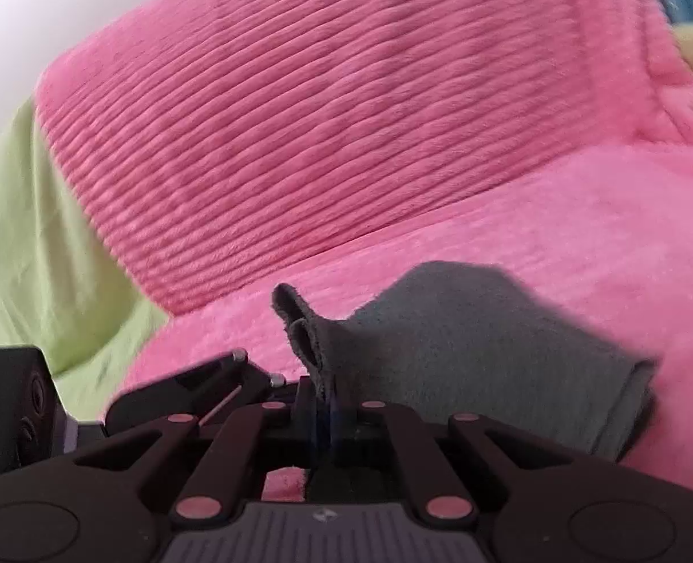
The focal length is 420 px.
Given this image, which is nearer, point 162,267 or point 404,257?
point 404,257

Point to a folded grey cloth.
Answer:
(476,357)

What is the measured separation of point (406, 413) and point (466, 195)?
1.521ft

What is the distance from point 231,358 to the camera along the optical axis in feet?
0.774

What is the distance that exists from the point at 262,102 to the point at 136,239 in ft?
0.847

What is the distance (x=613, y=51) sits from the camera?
0.407m

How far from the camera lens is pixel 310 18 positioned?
0.430m

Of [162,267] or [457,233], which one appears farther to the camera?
[162,267]

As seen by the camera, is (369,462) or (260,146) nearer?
(369,462)

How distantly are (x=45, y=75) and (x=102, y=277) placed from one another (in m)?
0.334

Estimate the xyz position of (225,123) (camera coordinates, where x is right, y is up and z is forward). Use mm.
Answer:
(-144, 191, 476)

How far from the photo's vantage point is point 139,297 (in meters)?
0.633

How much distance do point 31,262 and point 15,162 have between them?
175 millimetres

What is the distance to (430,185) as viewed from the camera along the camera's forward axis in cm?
51.3

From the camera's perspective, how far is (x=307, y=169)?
0.503m

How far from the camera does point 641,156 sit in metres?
0.422

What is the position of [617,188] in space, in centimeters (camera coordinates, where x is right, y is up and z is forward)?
(29.9, 10.3, 39.6)

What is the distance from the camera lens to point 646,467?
0.160 m
